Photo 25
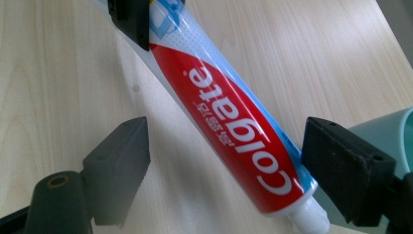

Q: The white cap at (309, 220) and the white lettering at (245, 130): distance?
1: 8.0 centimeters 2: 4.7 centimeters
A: 2
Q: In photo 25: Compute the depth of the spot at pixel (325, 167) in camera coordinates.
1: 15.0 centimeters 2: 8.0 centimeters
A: 2
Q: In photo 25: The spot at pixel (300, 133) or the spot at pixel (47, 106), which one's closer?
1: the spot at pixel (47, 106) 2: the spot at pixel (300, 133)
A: 1
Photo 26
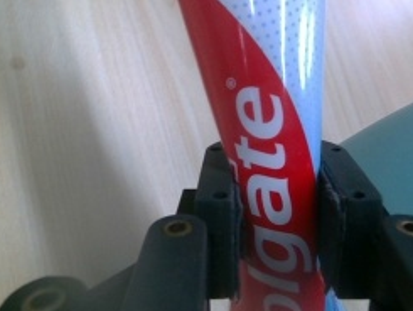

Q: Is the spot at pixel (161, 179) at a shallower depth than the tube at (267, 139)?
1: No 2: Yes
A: 1
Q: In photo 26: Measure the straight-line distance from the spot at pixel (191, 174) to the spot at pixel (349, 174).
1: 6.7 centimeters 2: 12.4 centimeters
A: 2
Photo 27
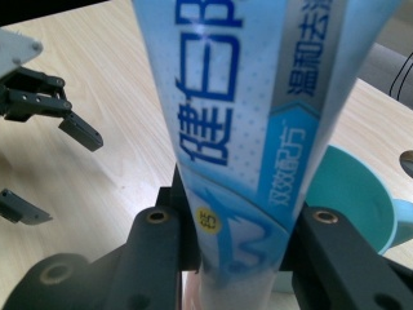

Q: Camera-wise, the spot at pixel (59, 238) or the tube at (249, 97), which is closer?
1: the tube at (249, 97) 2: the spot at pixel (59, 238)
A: 1
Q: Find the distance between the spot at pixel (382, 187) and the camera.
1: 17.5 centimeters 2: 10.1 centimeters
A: 1
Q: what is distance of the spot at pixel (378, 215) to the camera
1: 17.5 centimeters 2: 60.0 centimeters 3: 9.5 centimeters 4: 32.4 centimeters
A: 1
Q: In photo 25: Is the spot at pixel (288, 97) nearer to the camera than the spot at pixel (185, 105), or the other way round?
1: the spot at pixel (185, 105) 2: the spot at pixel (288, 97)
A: 1
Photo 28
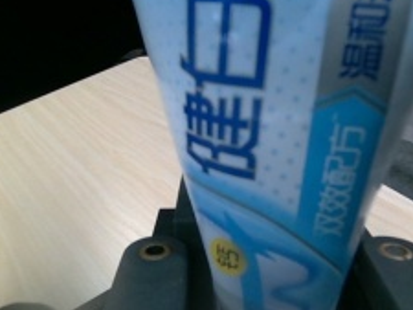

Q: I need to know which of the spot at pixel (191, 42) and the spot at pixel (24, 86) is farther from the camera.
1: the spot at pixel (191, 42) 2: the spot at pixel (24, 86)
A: 2
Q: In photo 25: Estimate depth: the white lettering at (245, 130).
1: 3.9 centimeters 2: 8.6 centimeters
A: 2
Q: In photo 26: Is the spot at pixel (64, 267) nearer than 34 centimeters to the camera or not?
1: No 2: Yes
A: 2
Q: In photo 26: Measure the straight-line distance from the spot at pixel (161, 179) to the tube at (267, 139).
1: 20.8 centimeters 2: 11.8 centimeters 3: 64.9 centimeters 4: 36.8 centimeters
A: 2
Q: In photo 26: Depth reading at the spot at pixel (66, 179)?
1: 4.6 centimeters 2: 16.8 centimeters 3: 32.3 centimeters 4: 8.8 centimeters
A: 2
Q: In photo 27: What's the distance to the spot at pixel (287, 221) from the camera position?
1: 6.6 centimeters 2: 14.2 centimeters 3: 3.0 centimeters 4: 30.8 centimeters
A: 1
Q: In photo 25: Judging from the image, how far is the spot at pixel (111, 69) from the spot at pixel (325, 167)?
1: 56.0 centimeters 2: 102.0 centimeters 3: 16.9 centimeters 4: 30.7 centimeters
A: 3
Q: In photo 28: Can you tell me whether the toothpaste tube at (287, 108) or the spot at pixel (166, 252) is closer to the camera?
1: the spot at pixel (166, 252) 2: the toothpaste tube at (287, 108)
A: 2
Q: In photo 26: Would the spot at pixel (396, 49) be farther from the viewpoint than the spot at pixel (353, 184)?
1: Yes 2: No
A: 1
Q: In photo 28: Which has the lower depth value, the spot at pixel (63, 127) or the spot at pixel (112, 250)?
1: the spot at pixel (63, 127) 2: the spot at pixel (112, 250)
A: 2
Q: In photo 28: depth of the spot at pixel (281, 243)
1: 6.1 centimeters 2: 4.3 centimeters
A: 1
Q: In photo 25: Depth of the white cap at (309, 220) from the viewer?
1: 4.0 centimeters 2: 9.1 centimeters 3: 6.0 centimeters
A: 2
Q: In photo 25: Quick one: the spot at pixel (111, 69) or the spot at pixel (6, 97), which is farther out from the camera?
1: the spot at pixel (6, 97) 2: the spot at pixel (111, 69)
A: 2
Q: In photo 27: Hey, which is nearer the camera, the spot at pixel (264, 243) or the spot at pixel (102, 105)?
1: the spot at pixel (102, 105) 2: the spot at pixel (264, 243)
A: 2
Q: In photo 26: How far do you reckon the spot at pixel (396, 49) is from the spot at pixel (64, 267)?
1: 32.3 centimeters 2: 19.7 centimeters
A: 1
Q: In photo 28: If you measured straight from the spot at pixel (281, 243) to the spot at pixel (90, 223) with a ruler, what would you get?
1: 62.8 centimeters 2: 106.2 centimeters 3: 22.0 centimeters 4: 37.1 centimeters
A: 4
